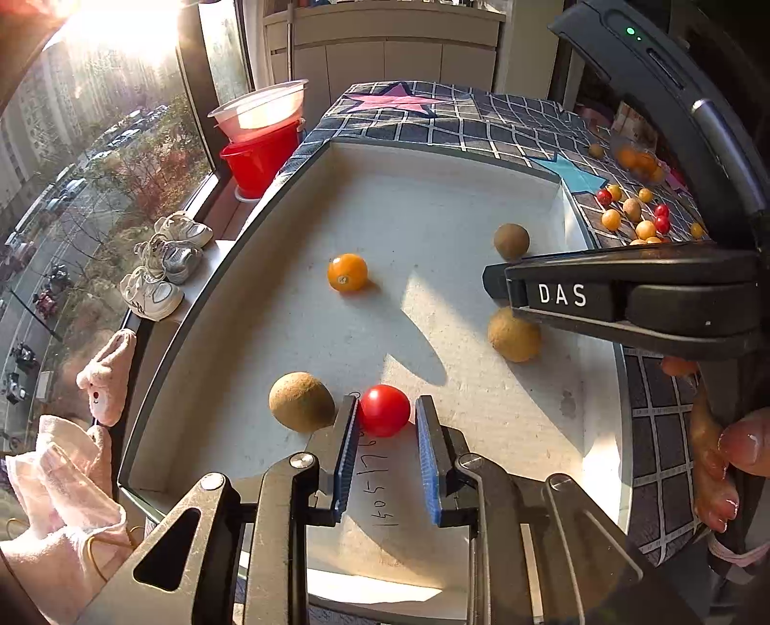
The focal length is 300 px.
Between the shallow white tray and the red cherry tomato, the greater distance from the camera belongs to the shallow white tray.
Between the red tub and the orange fruit, the greater distance from the camera belongs to the red tub.
The red cherry tomato near (384, 409) and the red tub near (262, 140) sit about 107.8 centimeters from each other.
Edge to edge, the orange fruit spans 2.3 centimeters.
